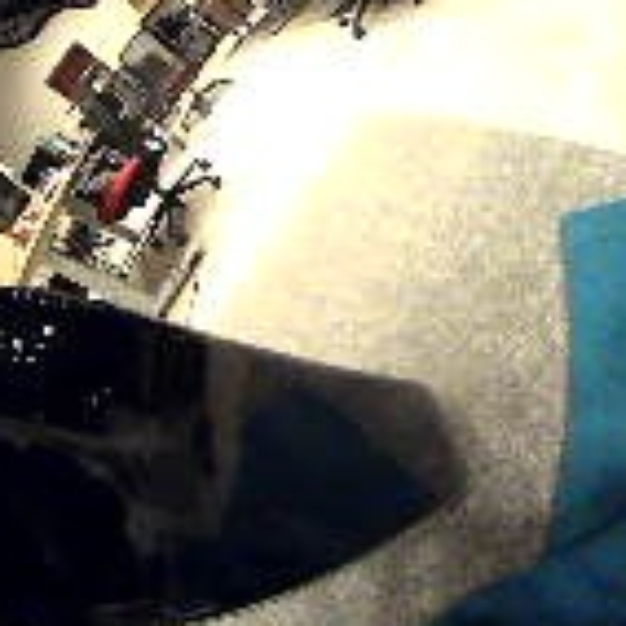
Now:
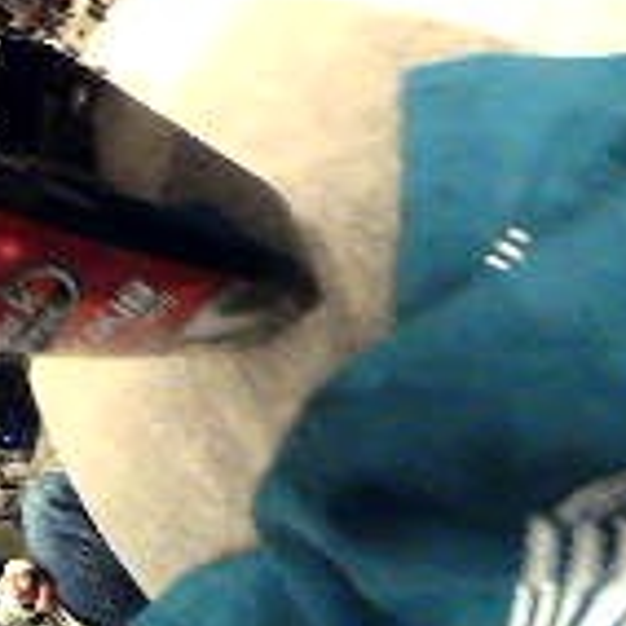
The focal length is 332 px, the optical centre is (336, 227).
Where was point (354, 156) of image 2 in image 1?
[505, 319]
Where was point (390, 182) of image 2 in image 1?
[550, 355]
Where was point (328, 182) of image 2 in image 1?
[479, 354]
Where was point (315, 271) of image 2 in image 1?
[464, 462]
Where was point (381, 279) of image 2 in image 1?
[544, 476]
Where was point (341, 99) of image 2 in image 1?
[485, 245]
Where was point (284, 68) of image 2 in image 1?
[410, 201]
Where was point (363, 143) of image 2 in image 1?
[513, 301]
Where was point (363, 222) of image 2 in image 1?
[521, 404]
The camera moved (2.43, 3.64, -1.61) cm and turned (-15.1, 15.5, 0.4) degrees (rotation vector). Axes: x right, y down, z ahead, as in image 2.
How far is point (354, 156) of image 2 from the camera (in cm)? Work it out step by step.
In image 1: (505, 319)
Lens distortion: too large to triangulate
Depth by eye ≈ 15.7 cm
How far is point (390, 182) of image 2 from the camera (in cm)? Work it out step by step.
In image 1: (550, 355)
Lens distortion: too large to triangulate
Depth by eye ≈ 14.7 cm
